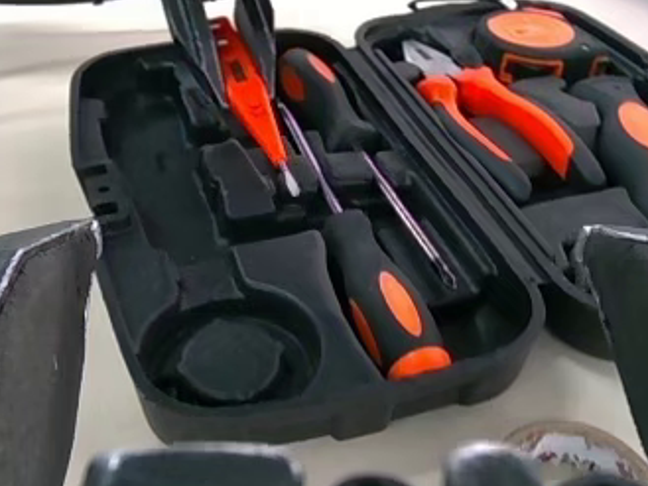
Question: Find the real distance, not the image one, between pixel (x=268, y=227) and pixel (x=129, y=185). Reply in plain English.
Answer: Approximately 6.9cm.

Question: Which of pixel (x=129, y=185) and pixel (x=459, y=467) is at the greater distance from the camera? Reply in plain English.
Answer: I think pixel (x=129, y=185).

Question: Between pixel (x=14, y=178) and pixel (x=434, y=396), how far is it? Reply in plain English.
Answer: About 22.5cm.

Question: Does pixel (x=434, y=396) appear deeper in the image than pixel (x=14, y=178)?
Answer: No

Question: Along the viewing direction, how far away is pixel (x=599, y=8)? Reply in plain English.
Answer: Roughly 52.7cm from the viewpoint.

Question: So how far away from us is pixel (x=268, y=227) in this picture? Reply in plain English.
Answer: Pixel (x=268, y=227) sits about 31.1cm away.

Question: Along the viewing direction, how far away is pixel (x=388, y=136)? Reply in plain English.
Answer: It's 34.7cm away.

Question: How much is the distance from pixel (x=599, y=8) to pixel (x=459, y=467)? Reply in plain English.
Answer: Around 53.4cm.

